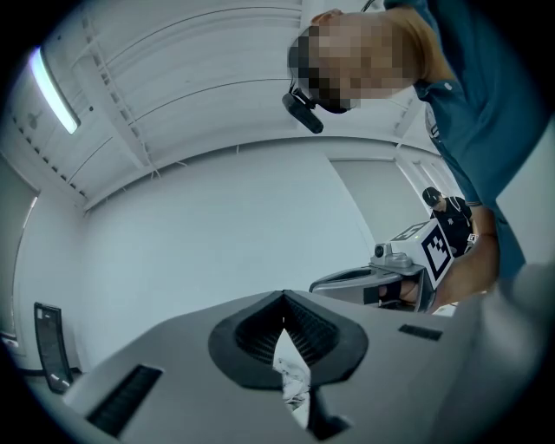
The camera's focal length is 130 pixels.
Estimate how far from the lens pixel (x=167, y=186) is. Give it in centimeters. 117.3 cm.
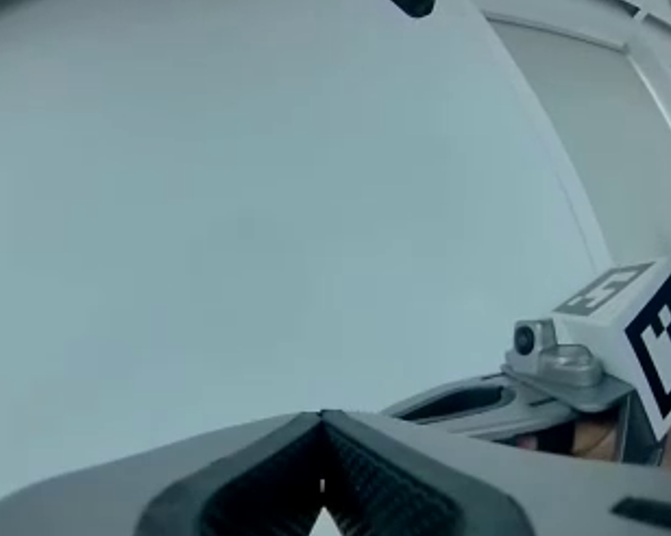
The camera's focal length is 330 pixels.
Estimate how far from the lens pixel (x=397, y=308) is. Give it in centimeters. 69.4 cm.
